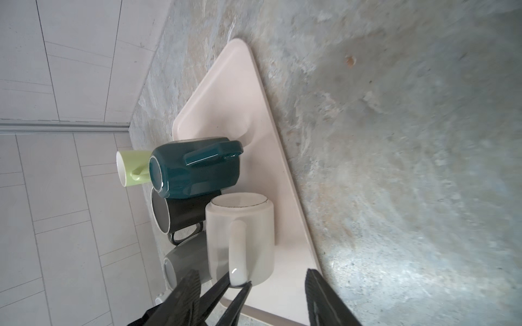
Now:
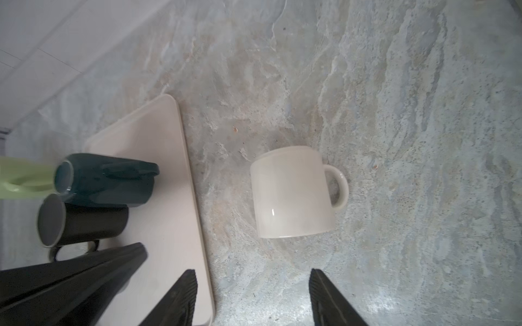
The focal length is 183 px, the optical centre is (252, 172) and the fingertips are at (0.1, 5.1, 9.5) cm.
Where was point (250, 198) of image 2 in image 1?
[390, 180]
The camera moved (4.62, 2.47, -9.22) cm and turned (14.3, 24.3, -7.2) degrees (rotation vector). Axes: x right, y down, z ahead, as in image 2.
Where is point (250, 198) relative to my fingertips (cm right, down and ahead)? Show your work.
In image 1: (390, 180)
Lens distortion: small
Without the rotation = (390, 180) rotated by (-14.3, -24.3, 7.2) degrees = (292, 232)
Shift in x = 292 - 250 = 42 px
Pixels from centre = 292 - 252 = 40 px
Depth = (focal length · move right - pixels from centre · move ahead) / shift = (183 · 4.62 - 40 · (-9.22)) / 42 = (845.46 - (-368.8)) / 42 = 1214.26 / 42 = 28.9 cm
Right of the camera ≈ -0.4 cm
Down from the camera ≈ 3.8 cm
From the fingertips = (right, down, depth) - fingertips = (-0.4, 3.8, 28.9) - (0.1, 5.1, 9.5) = (-0.5, -1.3, 19.4) cm
Is that point where the fingertips would close? no
